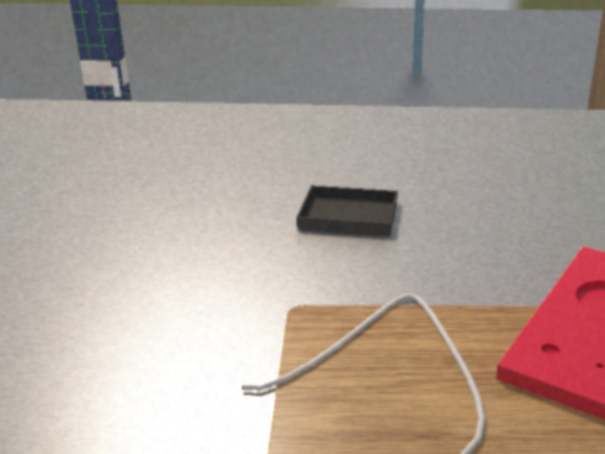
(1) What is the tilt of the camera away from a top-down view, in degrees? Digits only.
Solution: 61
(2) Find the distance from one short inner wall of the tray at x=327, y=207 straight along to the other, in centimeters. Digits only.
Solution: 9
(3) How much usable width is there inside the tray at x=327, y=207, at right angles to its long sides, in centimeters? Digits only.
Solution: 7
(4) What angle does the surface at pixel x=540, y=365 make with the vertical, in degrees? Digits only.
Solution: 90
